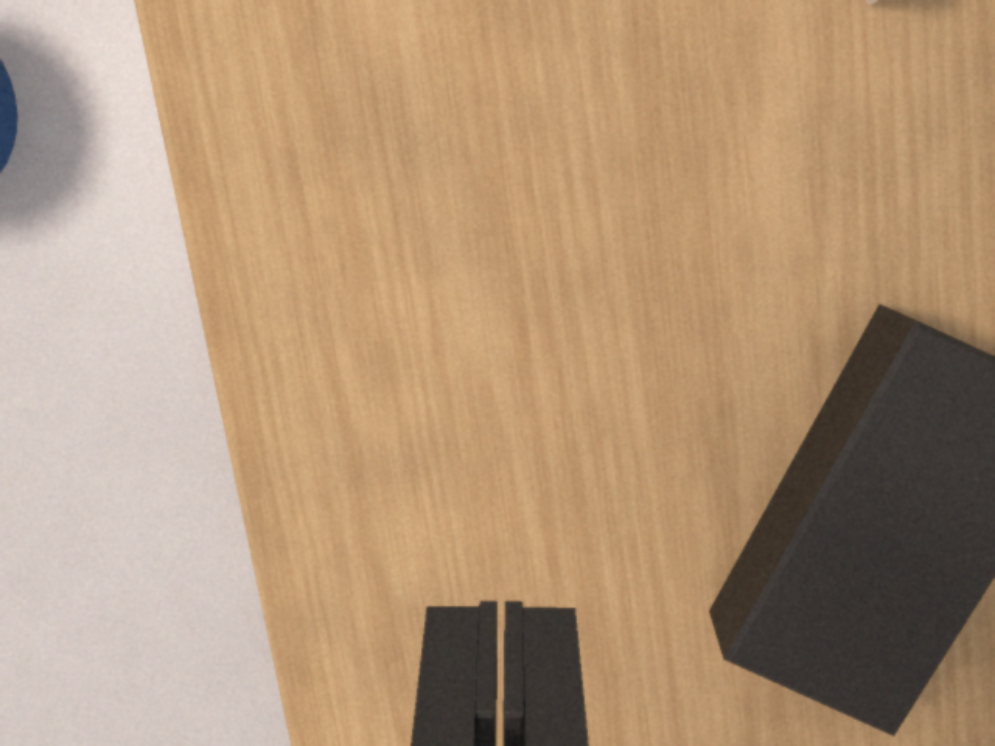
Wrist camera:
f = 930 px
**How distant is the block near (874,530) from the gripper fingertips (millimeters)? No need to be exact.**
144mm

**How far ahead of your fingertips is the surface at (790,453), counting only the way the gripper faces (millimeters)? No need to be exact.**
132mm

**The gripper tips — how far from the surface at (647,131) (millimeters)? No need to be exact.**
164mm

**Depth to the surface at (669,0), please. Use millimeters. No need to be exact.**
234mm

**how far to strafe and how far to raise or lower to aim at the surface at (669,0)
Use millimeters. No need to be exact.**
41mm right and 64mm up

